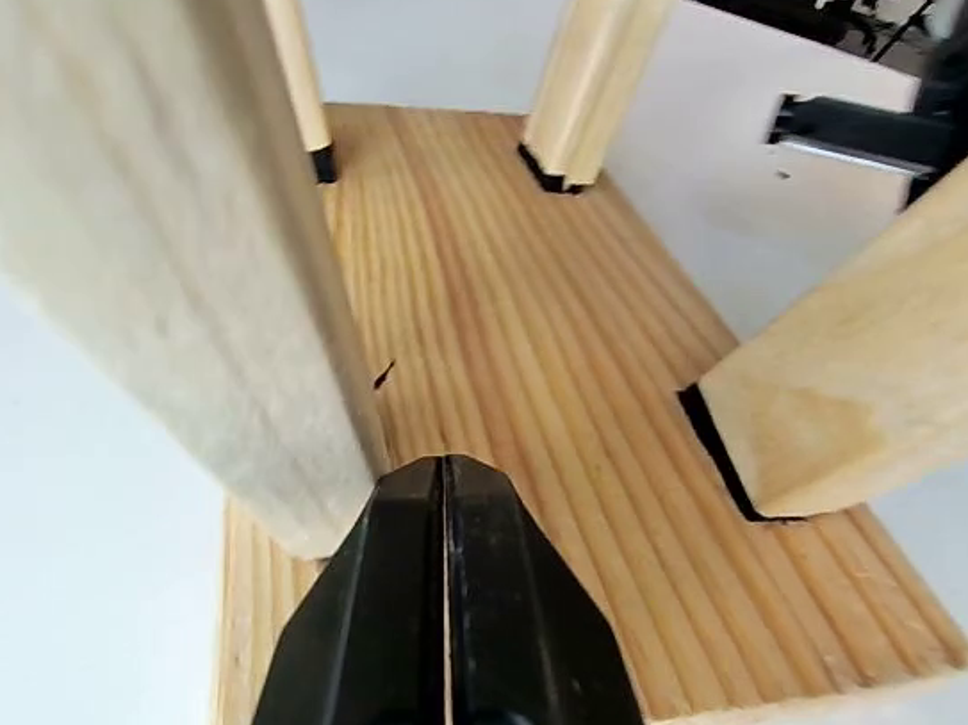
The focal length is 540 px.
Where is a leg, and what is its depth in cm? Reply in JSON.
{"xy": [97, 125], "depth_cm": 4.4}
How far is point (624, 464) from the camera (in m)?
0.14
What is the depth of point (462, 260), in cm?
18.6
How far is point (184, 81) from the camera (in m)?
0.04
